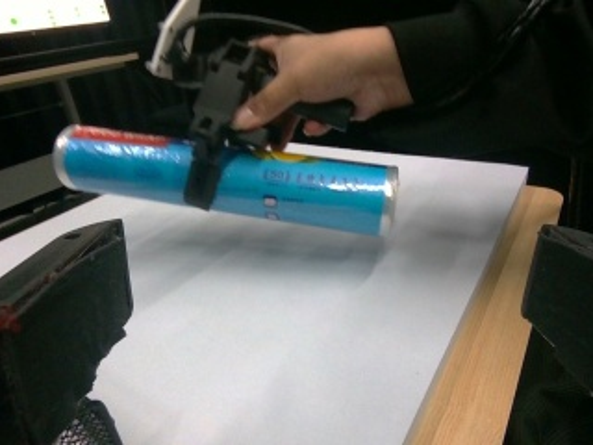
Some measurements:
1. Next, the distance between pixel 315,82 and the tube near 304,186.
About 78 millimetres.
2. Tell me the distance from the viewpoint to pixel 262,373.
About 269 millimetres.
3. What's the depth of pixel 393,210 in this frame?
About 310 millimetres.
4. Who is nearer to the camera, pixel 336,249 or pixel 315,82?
Pixel 315,82.
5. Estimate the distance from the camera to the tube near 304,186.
About 317 millimetres.
